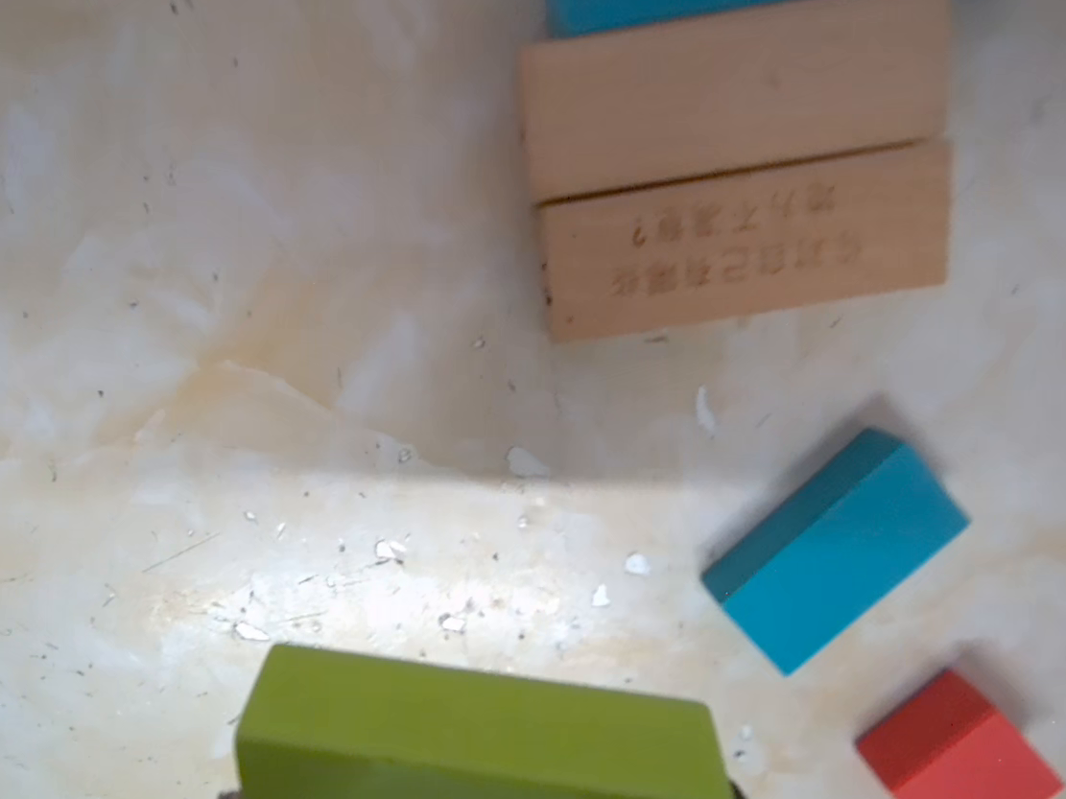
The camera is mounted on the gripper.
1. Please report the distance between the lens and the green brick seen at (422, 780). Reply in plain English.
Roughly 8 cm.
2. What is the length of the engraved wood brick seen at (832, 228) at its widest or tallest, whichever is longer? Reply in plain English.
I'd guess 8 cm.
